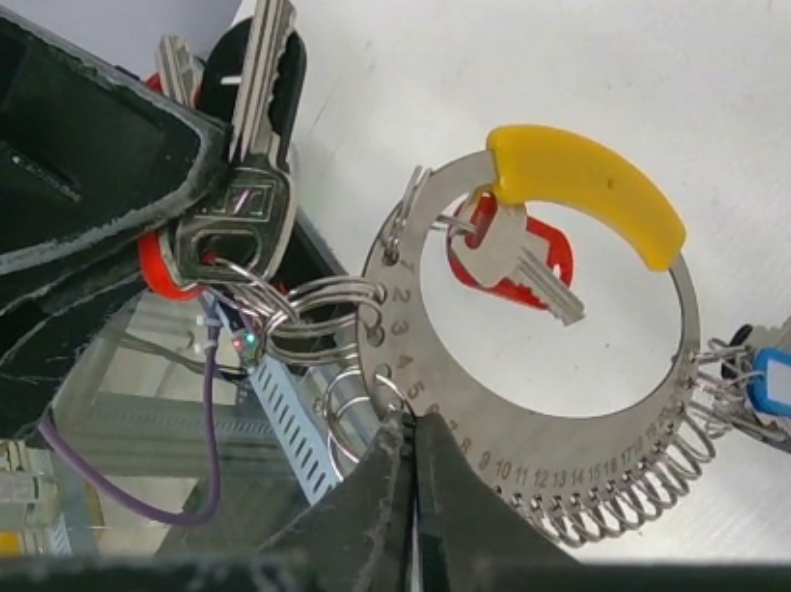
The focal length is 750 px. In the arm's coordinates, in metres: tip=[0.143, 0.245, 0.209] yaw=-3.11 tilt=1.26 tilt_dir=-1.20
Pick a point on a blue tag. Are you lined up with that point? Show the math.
Blue tag: at (782, 388)
Where the gripper would land if lowered vertically: (642, 453)
Offset right in the image ≈ 0.007 m
Offset up in the image ≈ 0.028 m
Image right, in the arm's axes = (cos(yaw), sin(yaw)) = (cos(-3.11), sin(-3.11)) = (-1.000, -0.032)
Image up, in the arm's axes = (-sin(yaw), cos(yaw)) = (0.032, -1.000)
Move = offset right × image right + offset up × image up = 0.007 × (-1.000, -0.032) + 0.028 × (0.032, -1.000) = (-0.006, -0.028) m
New position = tip + move = (0.143, 0.245) + (-0.006, -0.028) = (0.137, 0.217) m
Distance to move = √((-0.006)² + (-0.028)²) = 0.029 m
Lined up (within 0.02 m)? 0.029 ≥ 0.02, so no
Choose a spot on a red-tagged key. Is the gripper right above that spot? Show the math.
Red-tagged key: at (550, 243)
Where the gripper would land if lowered vertically: (642, 453)
Offset right in the image ≈ 0.006 m (measured in the arm's xy plane; from this camera angle, the point appears left of the landing spot)
Offset up in the image ≈ 0.047 m
Image right, in the arm's axes = (cos(yaw), sin(yaw)) = (cos(-3.11), sin(-3.11)) = (-1.000, -0.032)
Image up, in the arm's axes = (-sin(yaw), cos(yaw)) = (0.032, -1.000)
Move = offset right × image right + offset up × image up = 0.006 × (-1.000, -0.032) + 0.047 × (0.032, -1.000) = (-0.004, -0.047) m
New position = tip + move = (0.143, 0.245) + (-0.004, -0.047) = (0.139, 0.198) m
Distance to move = √((-0.004)² + (-0.047)²) = 0.047 m
Lined up (within 0.02 m)? 0.047 ≥ 0.02, so no
